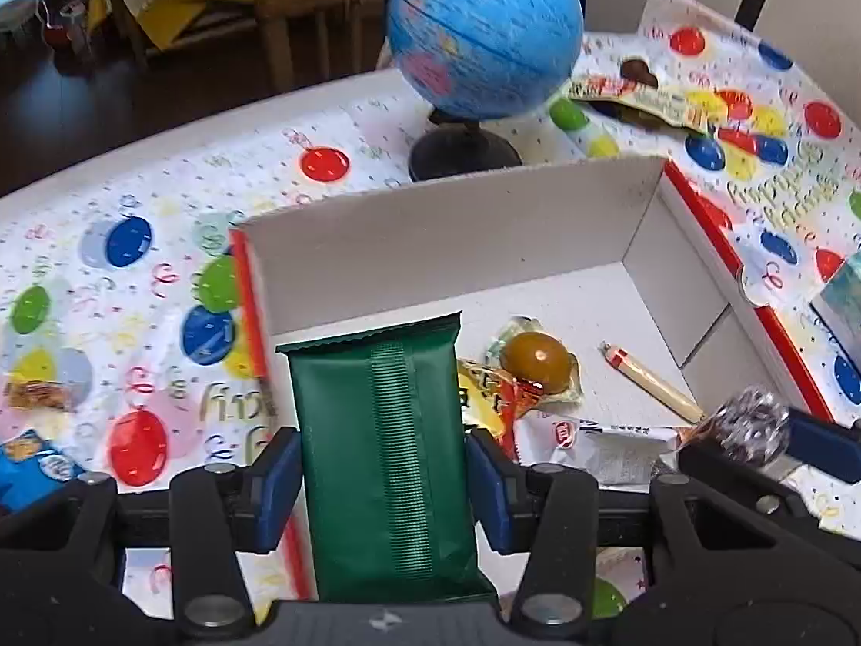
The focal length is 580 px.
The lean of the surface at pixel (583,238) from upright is 3 degrees.
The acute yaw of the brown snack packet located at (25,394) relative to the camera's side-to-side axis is 3 degrees.
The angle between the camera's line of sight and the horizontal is 57 degrees.
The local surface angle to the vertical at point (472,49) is 14 degrees.
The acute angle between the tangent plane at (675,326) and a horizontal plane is 89 degrees.
